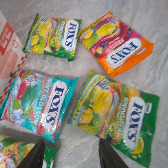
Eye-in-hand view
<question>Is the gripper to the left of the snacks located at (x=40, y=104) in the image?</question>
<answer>nope</answer>
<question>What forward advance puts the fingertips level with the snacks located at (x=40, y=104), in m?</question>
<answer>The snacks located at (x=40, y=104) is 0.100 m ahead.</answer>
